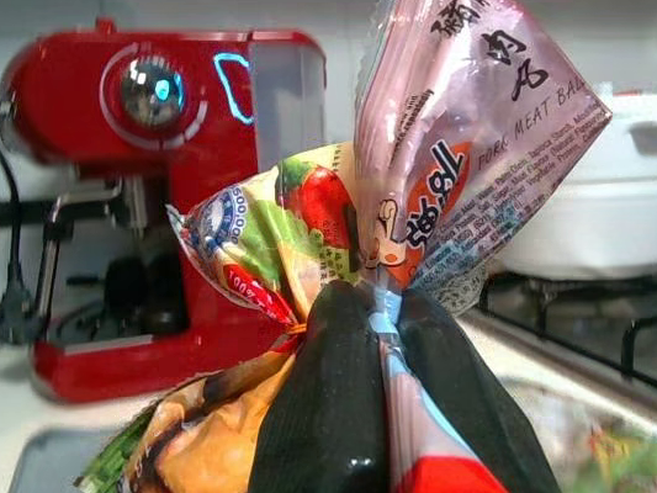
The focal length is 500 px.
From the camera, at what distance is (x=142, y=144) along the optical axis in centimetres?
38.4

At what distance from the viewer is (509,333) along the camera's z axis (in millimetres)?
455

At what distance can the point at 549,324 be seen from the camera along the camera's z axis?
45.2cm

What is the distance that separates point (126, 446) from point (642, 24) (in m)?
0.960

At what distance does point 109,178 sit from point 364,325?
0.375 metres

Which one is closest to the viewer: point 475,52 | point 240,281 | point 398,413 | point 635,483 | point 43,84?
point 398,413

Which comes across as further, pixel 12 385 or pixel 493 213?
pixel 12 385

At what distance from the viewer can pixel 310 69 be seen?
17.27 inches

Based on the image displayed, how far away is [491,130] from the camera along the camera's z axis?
0.294 feet

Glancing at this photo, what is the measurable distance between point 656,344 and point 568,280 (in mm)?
124

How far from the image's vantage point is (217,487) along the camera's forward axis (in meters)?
0.079

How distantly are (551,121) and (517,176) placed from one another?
0.039 ft

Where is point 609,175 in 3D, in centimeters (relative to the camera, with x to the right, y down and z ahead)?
(26.5, -6.7, 46.4)

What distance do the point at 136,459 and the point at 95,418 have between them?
0.305 meters

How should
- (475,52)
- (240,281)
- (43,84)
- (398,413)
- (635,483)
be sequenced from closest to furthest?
(398,413) → (475,52) → (240,281) → (635,483) → (43,84)

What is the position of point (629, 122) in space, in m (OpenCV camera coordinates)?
(0.277, -0.114, 0.455)

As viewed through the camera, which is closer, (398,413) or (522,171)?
(398,413)

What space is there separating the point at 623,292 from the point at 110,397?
49.7 cm

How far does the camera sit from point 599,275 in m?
0.477

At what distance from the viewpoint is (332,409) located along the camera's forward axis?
0.196 ft

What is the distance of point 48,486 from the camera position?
0.274 meters

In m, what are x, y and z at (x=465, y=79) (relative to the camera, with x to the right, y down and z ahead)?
(0.023, -0.029, 0.086)

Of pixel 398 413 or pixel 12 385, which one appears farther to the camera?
pixel 12 385
